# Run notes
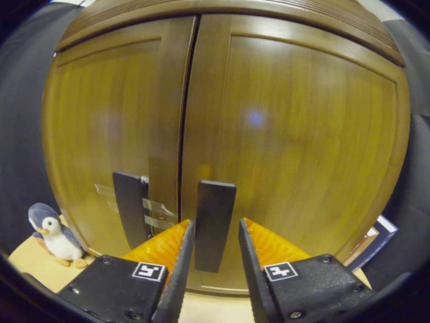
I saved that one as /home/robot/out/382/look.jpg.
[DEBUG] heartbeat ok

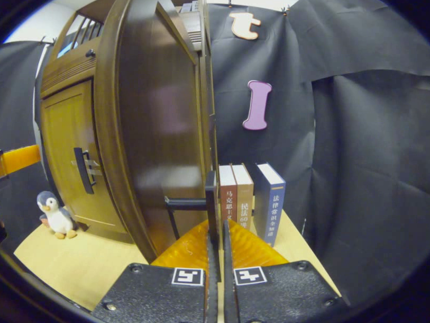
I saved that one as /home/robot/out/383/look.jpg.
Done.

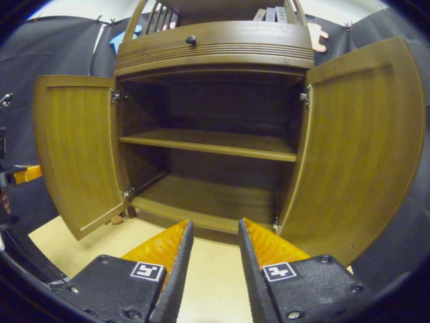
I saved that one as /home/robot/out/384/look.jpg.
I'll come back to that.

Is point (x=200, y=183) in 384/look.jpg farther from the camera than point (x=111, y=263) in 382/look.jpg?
Yes.

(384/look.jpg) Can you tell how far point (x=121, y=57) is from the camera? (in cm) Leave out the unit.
35.4

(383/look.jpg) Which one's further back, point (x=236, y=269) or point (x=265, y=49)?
point (x=265, y=49)

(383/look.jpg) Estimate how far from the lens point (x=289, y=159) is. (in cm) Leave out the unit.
102.5

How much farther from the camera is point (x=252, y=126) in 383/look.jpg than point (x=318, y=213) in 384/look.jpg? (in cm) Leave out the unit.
73.0

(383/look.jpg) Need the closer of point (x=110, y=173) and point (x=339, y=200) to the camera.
point (x=110, y=173)

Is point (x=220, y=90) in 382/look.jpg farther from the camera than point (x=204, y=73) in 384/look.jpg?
No.

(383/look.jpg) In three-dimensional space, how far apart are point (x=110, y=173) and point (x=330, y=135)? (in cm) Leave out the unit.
94.3

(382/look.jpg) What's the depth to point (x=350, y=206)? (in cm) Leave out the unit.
15.8

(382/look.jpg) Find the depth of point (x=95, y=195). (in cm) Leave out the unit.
19.7

